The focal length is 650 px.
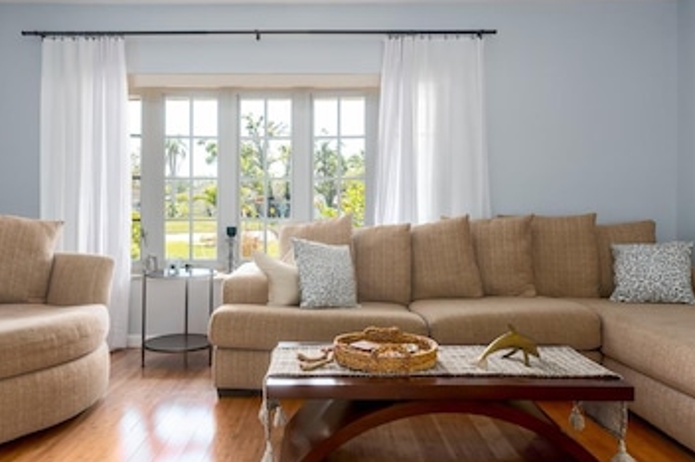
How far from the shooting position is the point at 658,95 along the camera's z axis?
15.3 ft

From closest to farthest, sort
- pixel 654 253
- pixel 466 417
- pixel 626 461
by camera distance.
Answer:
pixel 626 461
pixel 466 417
pixel 654 253

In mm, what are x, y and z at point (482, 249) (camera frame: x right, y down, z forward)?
(856, 110, 4177)

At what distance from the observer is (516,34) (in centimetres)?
461

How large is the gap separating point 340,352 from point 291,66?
2.63 m

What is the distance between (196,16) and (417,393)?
3.31 metres

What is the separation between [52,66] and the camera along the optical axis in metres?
4.45

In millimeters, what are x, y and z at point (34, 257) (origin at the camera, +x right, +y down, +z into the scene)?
(-1766, 144, 3613)

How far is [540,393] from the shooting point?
2.39 metres

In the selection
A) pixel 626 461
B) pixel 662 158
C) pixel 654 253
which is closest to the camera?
pixel 626 461

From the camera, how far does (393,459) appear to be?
9.05ft

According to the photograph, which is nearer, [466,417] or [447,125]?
[466,417]

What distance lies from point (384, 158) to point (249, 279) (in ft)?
4.51

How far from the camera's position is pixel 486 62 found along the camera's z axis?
4.62 m

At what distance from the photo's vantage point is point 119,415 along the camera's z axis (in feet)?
10.7

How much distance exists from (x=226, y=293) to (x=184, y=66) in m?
1.81

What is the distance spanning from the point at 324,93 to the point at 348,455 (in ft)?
9.15

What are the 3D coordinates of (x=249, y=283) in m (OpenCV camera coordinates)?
(-0.57, 0.29, 3.77)

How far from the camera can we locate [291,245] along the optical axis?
4.11 m

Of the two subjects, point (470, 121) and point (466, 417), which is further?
point (470, 121)

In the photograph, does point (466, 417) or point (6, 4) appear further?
point (6, 4)

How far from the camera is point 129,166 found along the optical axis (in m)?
4.50

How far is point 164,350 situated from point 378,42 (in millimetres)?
2552
